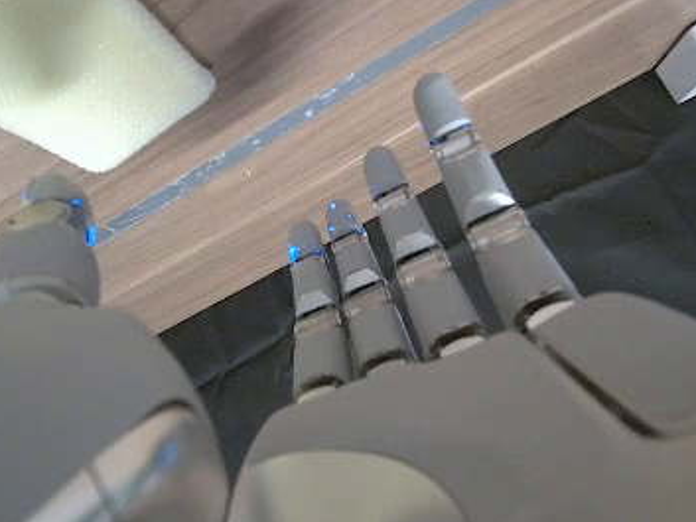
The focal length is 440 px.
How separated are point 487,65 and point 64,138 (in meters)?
0.270

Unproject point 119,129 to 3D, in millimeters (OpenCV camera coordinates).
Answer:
(-98, -52, 183)

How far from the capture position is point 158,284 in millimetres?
414

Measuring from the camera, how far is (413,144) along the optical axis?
0.383 meters

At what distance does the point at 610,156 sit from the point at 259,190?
37.0 cm

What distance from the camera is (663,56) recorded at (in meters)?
0.459

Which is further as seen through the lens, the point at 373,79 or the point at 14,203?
the point at 373,79

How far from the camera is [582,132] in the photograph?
48.3 centimetres

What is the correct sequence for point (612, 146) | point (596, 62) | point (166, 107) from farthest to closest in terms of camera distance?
point (612, 146) > point (596, 62) > point (166, 107)

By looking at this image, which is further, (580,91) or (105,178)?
(580,91)

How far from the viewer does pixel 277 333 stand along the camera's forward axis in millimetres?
521

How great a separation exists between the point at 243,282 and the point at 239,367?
96mm

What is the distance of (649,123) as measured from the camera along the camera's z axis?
47.0cm

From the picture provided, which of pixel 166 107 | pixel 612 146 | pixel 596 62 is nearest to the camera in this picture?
pixel 166 107

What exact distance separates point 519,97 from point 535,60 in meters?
0.053

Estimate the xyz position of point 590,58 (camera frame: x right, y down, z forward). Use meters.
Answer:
(0.203, -0.157, 0.383)

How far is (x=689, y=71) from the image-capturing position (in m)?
0.436

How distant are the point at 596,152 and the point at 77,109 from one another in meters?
0.481

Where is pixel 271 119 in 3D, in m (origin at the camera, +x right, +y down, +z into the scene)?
(-0.046, -0.077, 0.258)

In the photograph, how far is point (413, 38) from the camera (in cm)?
25.2

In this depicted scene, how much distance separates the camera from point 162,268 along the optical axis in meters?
0.385

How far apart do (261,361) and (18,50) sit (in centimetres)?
42.3

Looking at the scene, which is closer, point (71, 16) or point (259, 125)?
point (71, 16)
